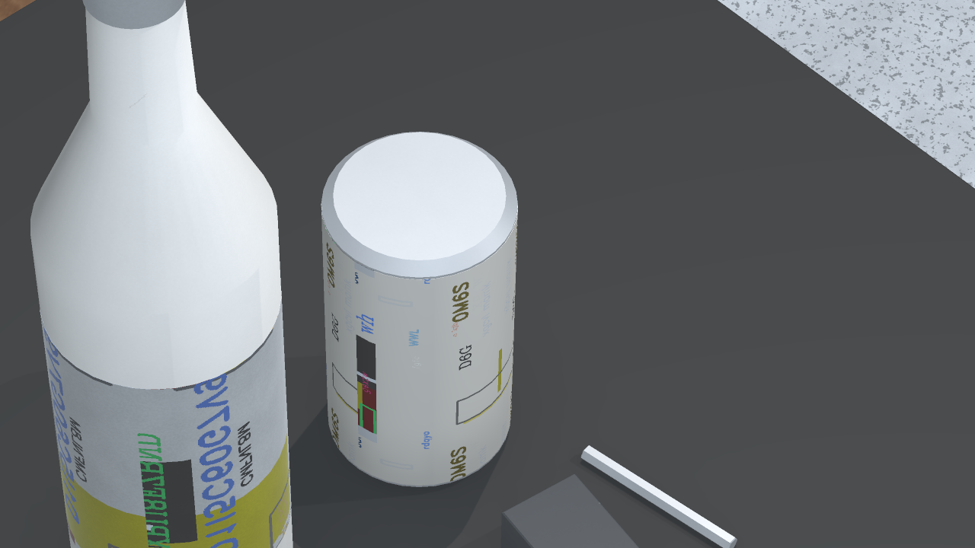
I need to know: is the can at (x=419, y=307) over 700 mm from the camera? Yes.
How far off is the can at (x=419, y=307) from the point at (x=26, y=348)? 190 mm.
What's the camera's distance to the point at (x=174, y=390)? 1061 mm.
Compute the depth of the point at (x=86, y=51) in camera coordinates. 1364 mm.
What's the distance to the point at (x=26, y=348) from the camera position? 1264 mm.
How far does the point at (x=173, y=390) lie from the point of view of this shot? 1061 mm.
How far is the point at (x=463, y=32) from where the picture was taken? 1374 mm.
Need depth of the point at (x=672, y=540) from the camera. 1211 mm.
